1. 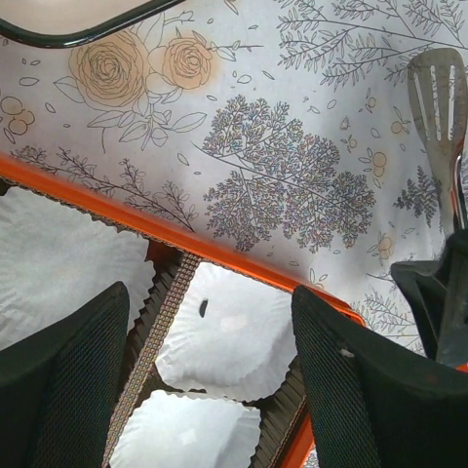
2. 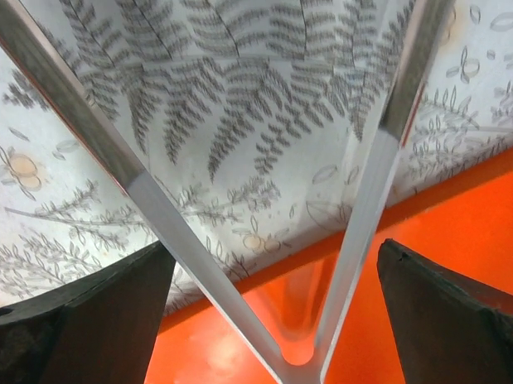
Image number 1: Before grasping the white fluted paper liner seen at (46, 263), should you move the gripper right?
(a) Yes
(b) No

b

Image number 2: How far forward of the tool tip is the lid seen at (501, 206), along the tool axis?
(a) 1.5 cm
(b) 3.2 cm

b

